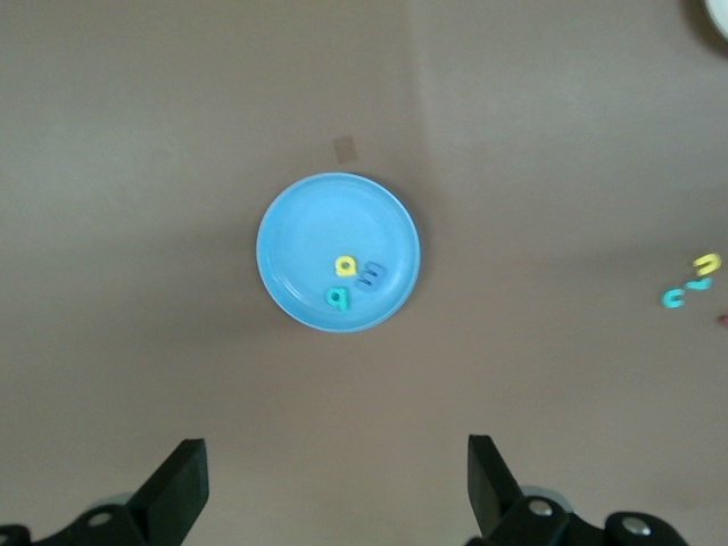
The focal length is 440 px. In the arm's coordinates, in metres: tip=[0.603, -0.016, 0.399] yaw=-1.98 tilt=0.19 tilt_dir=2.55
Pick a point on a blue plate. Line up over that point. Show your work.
Blue plate: at (337, 250)
Where the gripper would land: (370, 239)
Offset right in the image ≈ -0.042 m
Offset up in the image ≈ -0.014 m
Image right, in the arm's axes = (cos(yaw), sin(yaw)) = (cos(-1.98), sin(-1.98)) = (-0.398, -0.917)
Image up, in the arm's axes = (-sin(yaw), cos(yaw)) = (0.917, -0.398)
Move = offset right × image right + offset up × image up = -0.042 × (-0.398, -0.917) + (-0.014) × (0.917, -0.398) = (0.004, 0.044) m
New position = tip + move = (0.603, -0.016) + (0.004, 0.044) = (0.607, 0.028) m
Distance to move = √(0.004² + 0.044²) = 0.044 m
Already lined up (within 0.02 m)? 0.044 ≥ 0.02, so no
